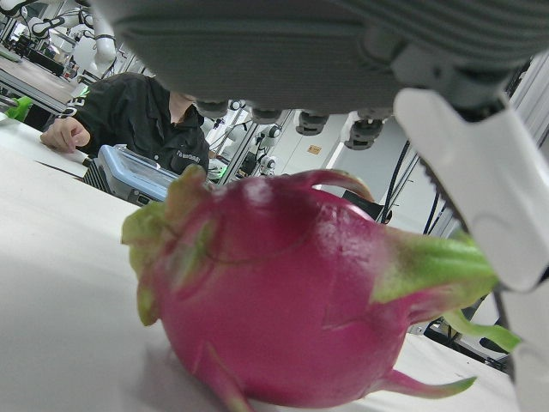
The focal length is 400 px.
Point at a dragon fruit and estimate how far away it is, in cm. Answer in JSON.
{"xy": [286, 298], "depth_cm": 14.1}
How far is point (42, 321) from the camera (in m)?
0.155
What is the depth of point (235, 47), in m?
0.082
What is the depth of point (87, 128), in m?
1.199
